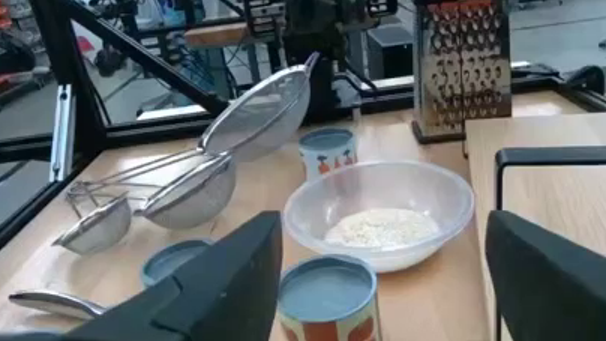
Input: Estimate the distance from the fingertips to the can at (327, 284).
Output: 20.5 centimeters
